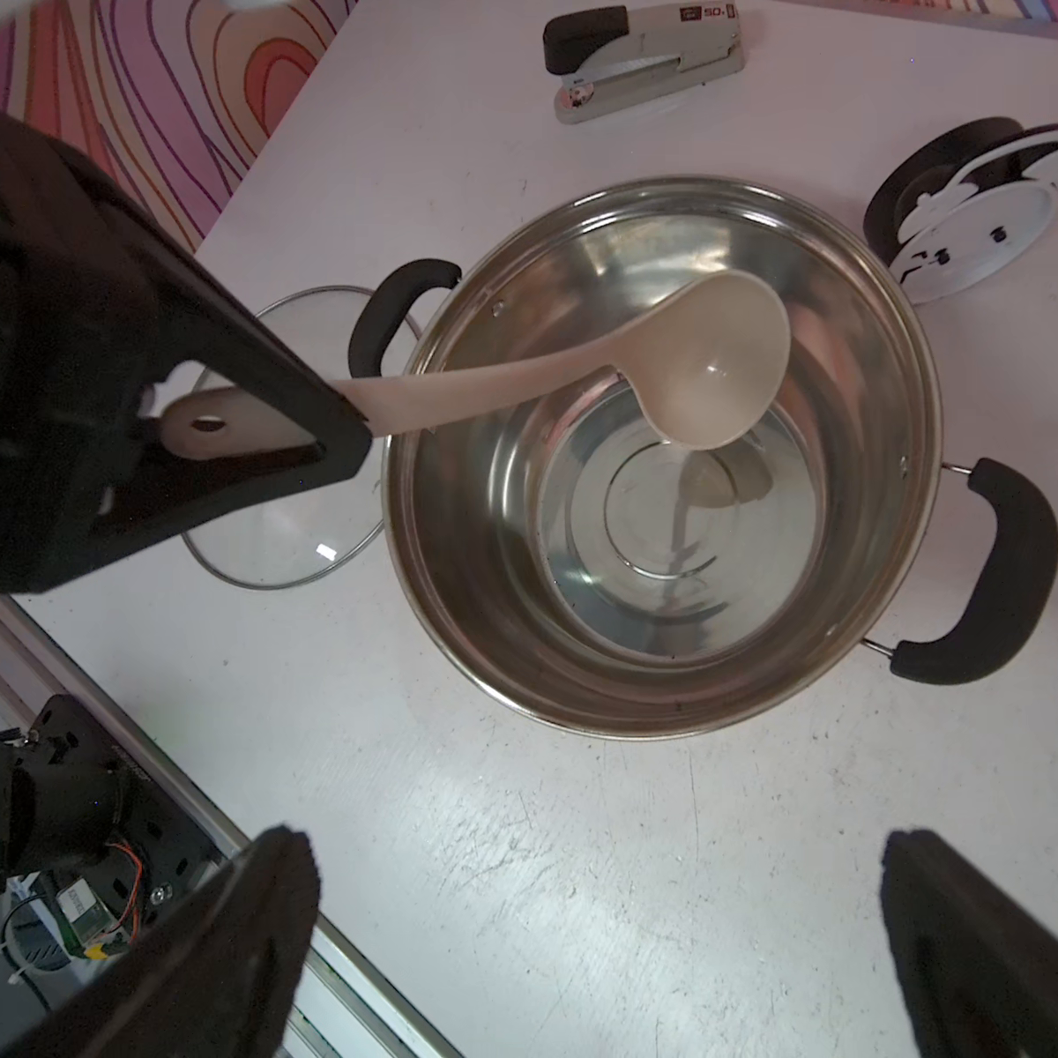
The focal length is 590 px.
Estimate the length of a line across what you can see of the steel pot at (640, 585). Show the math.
Actual span ≈ 25.9 cm
Opposite edges: (394, 560), (931, 356)
Apparent span = √((931 - 394)² + (560 - 356)²) = 574 px
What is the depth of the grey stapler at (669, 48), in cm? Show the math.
Actual span ≈ 14.5 cm
Opposite edges: (550, 72), (739, 34)
Apparent span = √((739 - 550)² + (72 - 34)²) = 193 px
Distance = focal length · actual span / apparent span = 590 · 14.5 / 193 = 44.3 cm
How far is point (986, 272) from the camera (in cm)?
36.1
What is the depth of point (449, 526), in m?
0.331
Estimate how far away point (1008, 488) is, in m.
0.227
